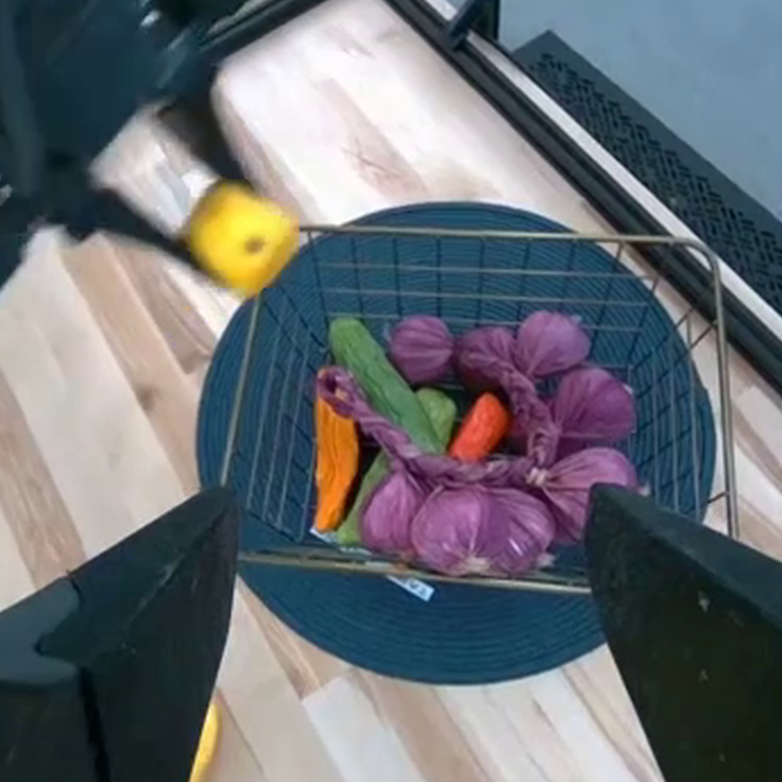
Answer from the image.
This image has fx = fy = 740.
1. To blur out the smooth yellow toy fruit at x=241, y=232 for privacy, which half of the image can stay sharp, left or right?
1: left
2: right
2
2. Starting at the smooth yellow toy fruit at x=241, y=232 and applying the offset to the orange carrot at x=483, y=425 twice, on which side of the orange carrot do you land, left or right?
1: left
2: right
2
3. Would the orange carrot need a longer hook than the smooth yellow toy fruit at x=241, y=232 to pull it in to the camera?
1: no
2: yes
2
4. If you set aside whichever of the smooth yellow toy fruit at x=241, y=232 and the orange carrot is farther from the camera, is the orange carrot what remains?
1: no
2: yes
1
